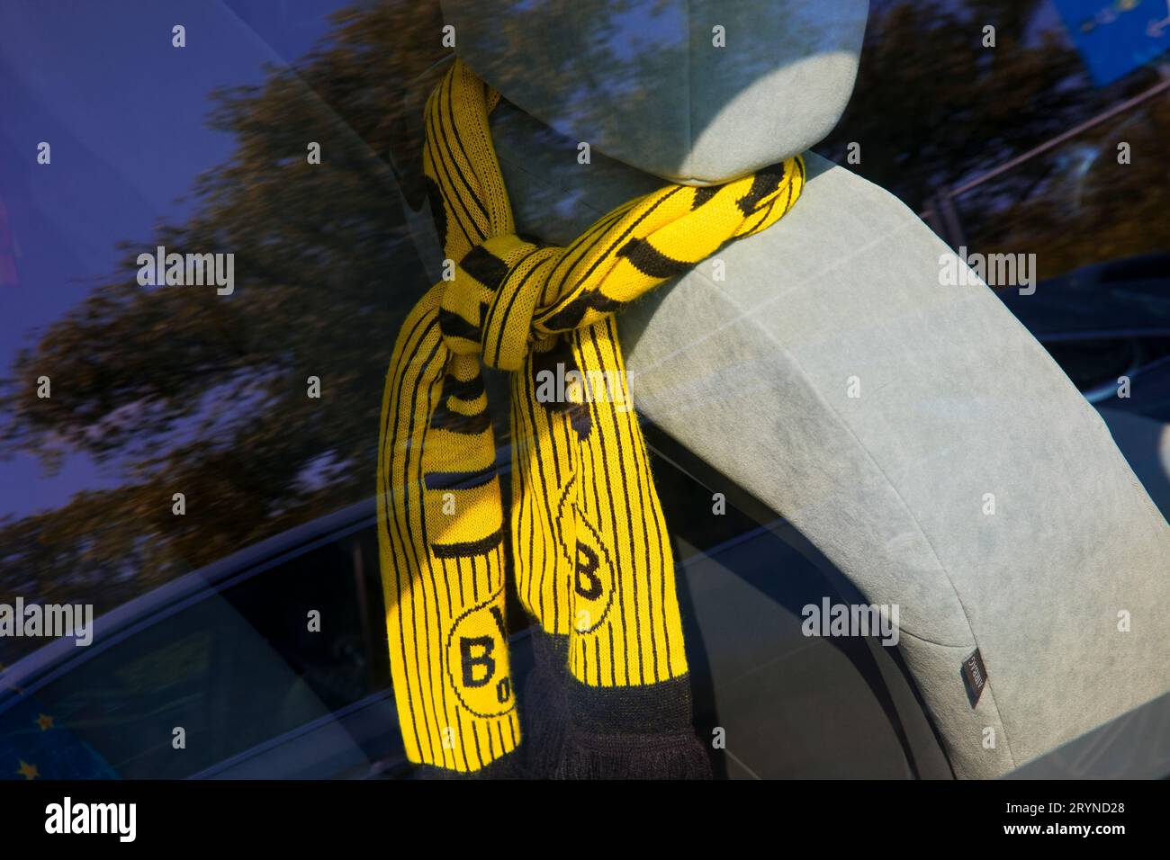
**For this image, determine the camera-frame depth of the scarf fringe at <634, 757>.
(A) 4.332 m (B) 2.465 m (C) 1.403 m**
C

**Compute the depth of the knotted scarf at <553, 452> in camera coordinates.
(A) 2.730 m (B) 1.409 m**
B

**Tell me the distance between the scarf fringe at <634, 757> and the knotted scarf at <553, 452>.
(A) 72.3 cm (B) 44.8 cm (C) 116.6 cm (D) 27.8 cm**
D

